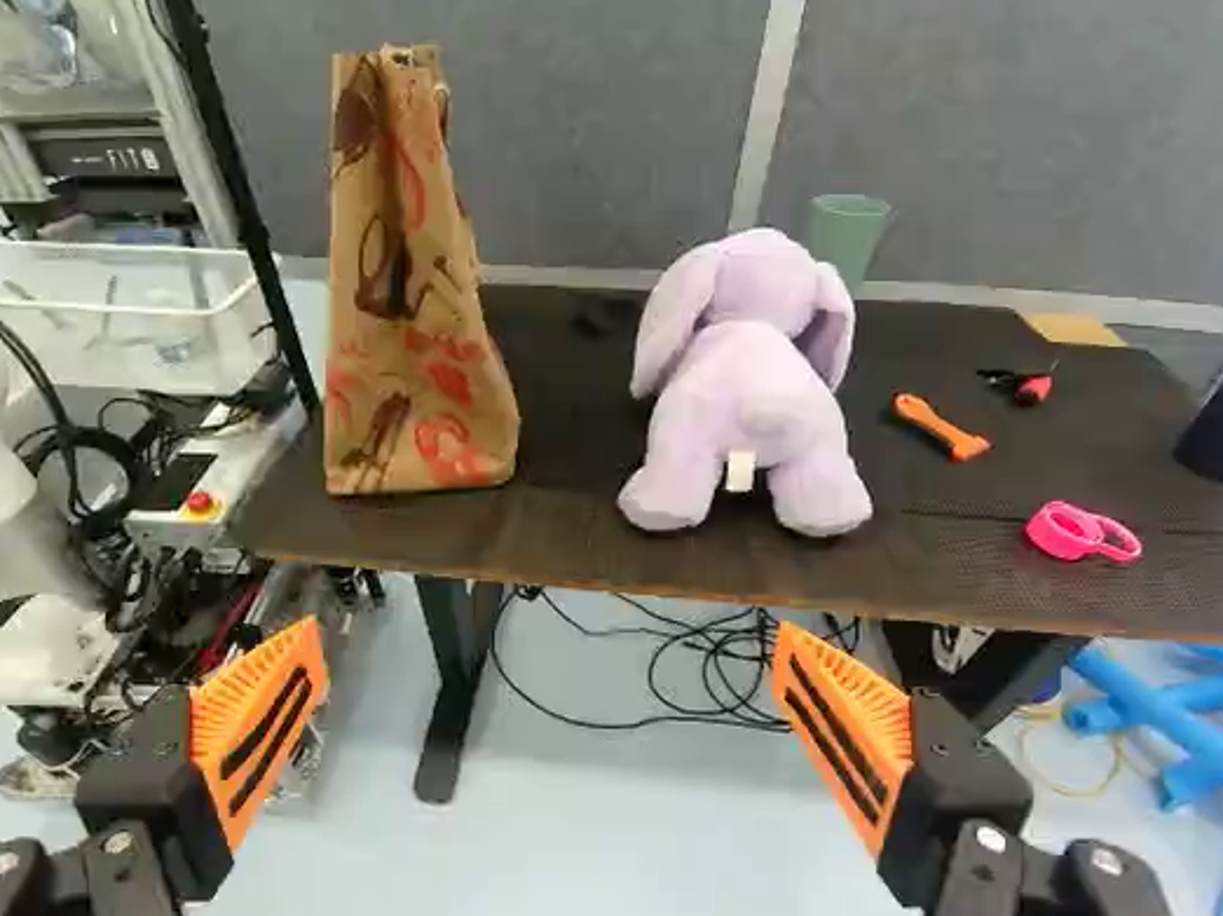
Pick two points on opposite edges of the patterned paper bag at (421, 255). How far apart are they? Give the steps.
Physical span ~ 32.7 cm
Edges: (421, 45), (421, 490)
Apparent span = 490 - 45 = 445 px
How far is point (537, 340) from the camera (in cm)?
78.3
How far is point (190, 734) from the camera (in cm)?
12.5
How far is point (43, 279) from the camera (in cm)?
85.4
